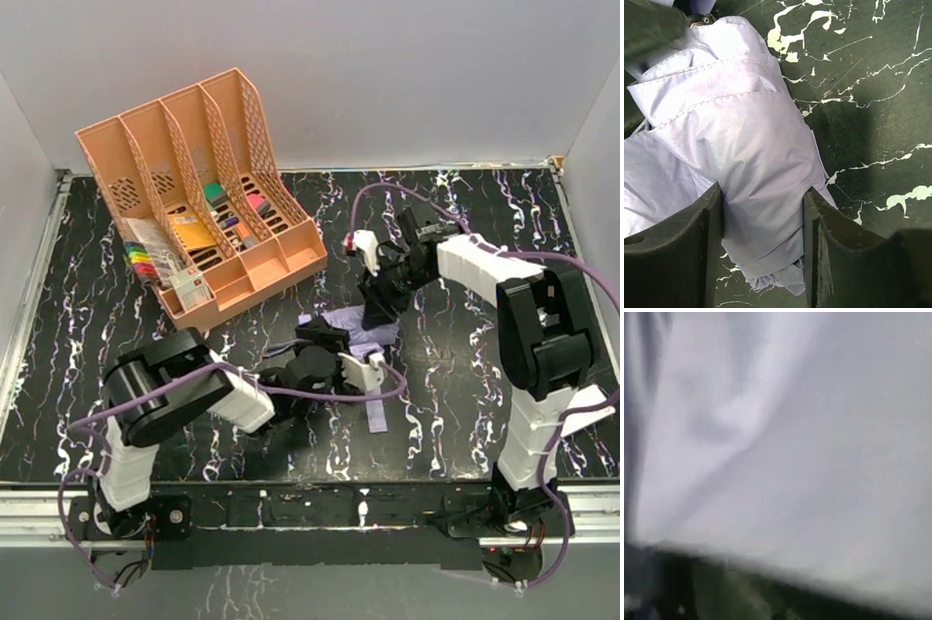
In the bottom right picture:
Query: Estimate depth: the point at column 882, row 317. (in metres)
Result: Around 0.093 metres.
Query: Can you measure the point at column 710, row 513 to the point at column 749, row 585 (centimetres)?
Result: Roughly 1.3 centimetres in a straight line.
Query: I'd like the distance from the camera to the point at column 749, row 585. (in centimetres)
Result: Looks like 10.4 centimetres.
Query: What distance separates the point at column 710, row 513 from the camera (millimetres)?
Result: The depth is 102 millimetres.
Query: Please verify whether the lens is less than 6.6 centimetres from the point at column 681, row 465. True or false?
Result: False
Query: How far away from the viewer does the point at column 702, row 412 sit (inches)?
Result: Maybe 4.0 inches.
